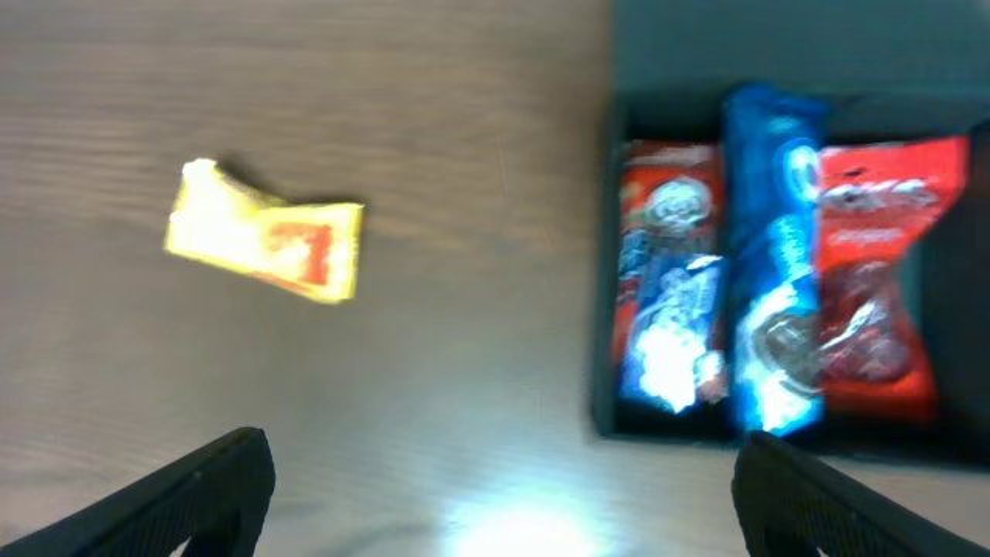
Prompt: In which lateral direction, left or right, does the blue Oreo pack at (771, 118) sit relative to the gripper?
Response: Right.

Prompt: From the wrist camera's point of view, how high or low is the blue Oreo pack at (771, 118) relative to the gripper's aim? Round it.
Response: Up by 3 centimetres.

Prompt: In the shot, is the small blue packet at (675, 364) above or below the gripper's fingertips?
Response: Above.

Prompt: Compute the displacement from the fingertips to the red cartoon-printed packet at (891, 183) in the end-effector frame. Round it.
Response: Right by 21 centimetres; up by 0 centimetres; forward by 20 centimetres.

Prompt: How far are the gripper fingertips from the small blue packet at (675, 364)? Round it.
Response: Approximately 18 centimetres.

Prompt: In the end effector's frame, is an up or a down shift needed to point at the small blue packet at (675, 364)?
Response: Down.

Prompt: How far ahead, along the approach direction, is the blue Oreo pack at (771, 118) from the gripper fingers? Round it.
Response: Approximately 19 centimetres.

